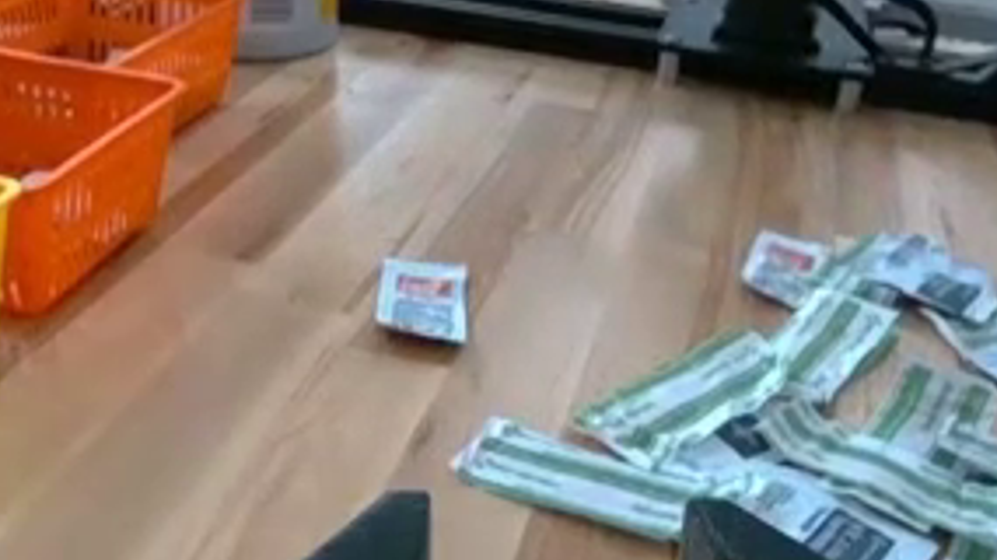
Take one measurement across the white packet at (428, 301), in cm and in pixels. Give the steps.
Physical size ≈ 3.2 cm
Opposite edges: (380, 297), (464, 304)
Size in the image = sqrt((464 - 380)^2 + (304 - 297)^2) = 84 px
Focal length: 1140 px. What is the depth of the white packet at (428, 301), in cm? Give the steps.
Distance = focal length * physical size / size in the image = 1140 * 3.2 / 84 = 43.4 cm
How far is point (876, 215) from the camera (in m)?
0.542
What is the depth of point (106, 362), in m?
0.387
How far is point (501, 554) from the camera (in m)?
0.317
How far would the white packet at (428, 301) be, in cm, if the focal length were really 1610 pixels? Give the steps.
Distance = focal length * physical size / size in the image = 1610 * 3.2 / 84 = 61.3 cm
